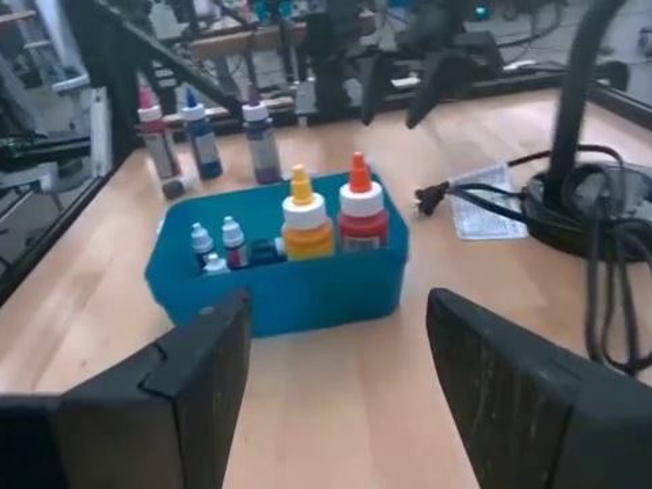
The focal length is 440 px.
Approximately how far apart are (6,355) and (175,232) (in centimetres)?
16.5

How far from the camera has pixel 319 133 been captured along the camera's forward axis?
0.690m

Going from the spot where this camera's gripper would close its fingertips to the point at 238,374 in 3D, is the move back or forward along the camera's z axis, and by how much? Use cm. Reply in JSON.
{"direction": "back", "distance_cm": 2.1}

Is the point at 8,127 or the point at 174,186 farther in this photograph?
the point at 8,127

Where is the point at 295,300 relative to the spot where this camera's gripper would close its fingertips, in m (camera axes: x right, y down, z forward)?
(-0.026, 0.019, 0.191)

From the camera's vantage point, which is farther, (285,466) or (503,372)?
(285,466)

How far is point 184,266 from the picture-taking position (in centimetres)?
36.7

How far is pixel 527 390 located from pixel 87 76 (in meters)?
0.790

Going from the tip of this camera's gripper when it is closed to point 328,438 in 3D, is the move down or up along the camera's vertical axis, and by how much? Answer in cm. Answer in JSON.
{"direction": "down", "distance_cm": 9.1}

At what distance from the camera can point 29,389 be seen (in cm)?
30.4

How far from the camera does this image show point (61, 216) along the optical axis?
54.0cm

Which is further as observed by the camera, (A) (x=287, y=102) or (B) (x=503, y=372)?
(A) (x=287, y=102)

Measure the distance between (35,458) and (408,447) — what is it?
23.5 cm

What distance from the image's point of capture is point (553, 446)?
0.064 m

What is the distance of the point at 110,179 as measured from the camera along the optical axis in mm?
638

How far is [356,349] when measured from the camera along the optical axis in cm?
30.5

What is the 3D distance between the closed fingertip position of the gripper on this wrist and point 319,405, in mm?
178

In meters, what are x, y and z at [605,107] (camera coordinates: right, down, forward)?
(0.387, -0.190, 0.632)

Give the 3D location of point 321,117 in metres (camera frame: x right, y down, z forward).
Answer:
(-0.009, -0.207, 0.723)

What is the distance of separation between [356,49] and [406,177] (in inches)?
10.53

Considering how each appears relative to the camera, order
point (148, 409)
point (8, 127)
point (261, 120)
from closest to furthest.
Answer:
point (148, 409) < point (261, 120) < point (8, 127)

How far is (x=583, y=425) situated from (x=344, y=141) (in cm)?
60.8

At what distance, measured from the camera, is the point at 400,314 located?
32.9 cm

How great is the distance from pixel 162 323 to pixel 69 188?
0.458 meters

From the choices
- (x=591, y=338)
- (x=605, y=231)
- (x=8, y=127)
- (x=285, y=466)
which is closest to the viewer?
(x=285, y=466)

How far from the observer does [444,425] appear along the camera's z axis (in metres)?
0.249

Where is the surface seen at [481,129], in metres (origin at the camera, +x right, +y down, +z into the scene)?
(0.212, -0.157, 0.616)
